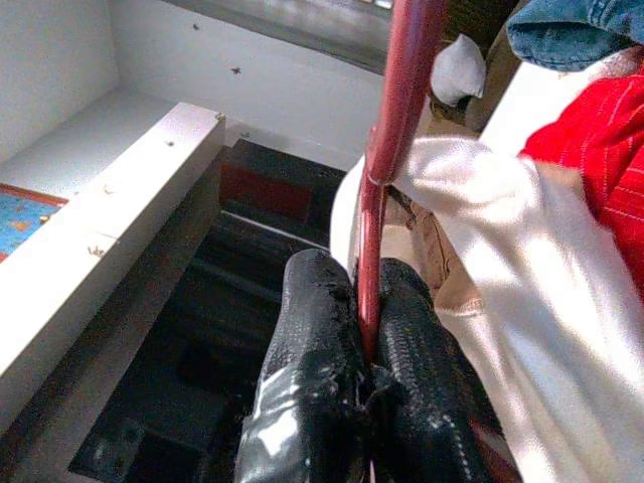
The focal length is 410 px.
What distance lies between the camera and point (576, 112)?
0.211 metres

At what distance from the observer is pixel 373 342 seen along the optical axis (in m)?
0.068

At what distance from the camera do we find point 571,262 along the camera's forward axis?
0.446 feet

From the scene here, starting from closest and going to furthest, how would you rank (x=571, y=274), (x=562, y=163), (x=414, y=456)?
(x=414, y=456)
(x=571, y=274)
(x=562, y=163)

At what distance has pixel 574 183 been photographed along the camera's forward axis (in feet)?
0.548

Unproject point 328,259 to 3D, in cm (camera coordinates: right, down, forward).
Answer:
(0.1, 0.5, 8.4)

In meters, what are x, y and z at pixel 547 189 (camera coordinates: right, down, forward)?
(0.089, -0.019, 0.160)

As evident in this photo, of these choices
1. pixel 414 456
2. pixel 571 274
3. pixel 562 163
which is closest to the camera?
pixel 414 456

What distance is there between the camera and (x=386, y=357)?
64 mm

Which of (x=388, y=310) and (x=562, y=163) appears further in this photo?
(x=562, y=163)

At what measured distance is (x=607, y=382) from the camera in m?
0.110

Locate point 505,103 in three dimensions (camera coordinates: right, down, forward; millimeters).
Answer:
(262, -193, 583)

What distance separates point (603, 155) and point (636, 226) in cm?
3.9

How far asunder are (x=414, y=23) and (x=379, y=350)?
5.0cm

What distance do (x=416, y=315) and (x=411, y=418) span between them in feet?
0.059

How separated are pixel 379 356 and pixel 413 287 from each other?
1.8 cm

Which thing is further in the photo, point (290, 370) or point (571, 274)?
point (571, 274)

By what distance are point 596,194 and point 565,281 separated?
0.188ft

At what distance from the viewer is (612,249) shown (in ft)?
0.466

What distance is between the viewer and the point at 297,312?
0.068 meters

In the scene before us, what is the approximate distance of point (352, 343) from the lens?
0.205 feet
